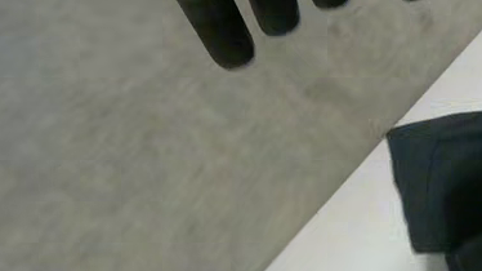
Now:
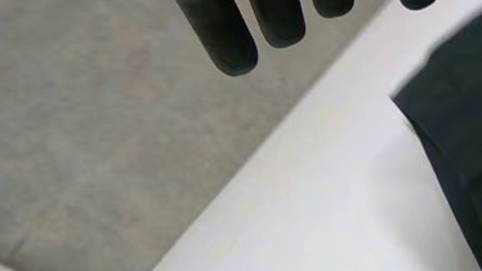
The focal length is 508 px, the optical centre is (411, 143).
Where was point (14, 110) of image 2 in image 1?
out of view
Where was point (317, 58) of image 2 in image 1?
[273, 239]
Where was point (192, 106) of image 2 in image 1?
out of view
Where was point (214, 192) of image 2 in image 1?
out of view
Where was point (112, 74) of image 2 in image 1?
[57, 262]
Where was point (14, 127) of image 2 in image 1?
out of view
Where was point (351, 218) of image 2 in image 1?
out of view
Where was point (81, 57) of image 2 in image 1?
[26, 246]
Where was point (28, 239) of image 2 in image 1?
out of view
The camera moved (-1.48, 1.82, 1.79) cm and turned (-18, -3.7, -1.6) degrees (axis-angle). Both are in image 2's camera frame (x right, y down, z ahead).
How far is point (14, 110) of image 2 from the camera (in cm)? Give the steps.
In image 1: out of view, so can't triangulate
Depth by eye ≈ 53.7 cm
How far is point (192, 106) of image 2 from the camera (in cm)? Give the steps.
In image 1: out of view, so can't triangulate
Depth by eye ≈ 60.2 cm
